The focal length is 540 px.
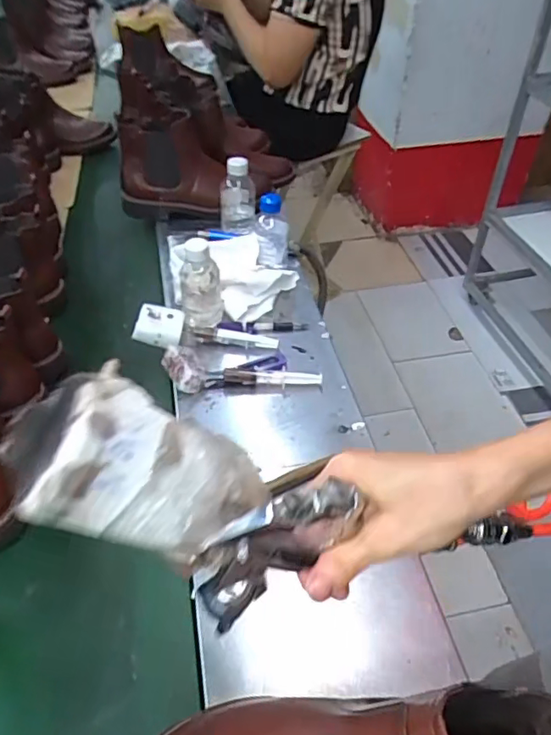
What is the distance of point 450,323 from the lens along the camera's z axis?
203.5 centimetres

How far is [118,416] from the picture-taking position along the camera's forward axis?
29.6 centimetres

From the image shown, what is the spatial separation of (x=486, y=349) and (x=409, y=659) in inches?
62.98

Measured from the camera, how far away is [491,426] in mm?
1715

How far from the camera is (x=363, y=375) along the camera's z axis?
6.070ft

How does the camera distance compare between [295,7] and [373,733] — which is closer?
[373,733]

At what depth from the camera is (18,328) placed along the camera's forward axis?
0.668 meters

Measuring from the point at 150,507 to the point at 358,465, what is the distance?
0.119 m

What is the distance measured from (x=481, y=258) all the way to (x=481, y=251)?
108mm

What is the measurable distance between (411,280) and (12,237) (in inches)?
72.49

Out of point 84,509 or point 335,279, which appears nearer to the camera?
point 84,509

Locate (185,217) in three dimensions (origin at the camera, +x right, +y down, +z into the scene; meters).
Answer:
(-0.172, -0.285, 1.035)

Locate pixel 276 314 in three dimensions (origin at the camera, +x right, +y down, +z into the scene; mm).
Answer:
(2, -81, 828)

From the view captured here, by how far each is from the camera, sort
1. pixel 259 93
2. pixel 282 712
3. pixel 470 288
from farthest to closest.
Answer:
pixel 470 288, pixel 259 93, pixel 282 712

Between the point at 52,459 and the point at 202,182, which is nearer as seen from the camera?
the point at 52,459

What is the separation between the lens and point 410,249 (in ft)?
8.244

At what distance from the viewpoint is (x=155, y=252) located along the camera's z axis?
3.109 ft

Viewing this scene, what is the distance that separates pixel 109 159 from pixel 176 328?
65.8cm

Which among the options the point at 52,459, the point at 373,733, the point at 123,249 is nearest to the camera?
the point at 52,459

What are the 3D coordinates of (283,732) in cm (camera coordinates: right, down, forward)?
(0.5, 24.1, 35.9)

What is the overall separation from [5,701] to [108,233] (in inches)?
30.82

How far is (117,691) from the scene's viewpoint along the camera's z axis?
0.532 meters

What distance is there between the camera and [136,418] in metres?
0.306
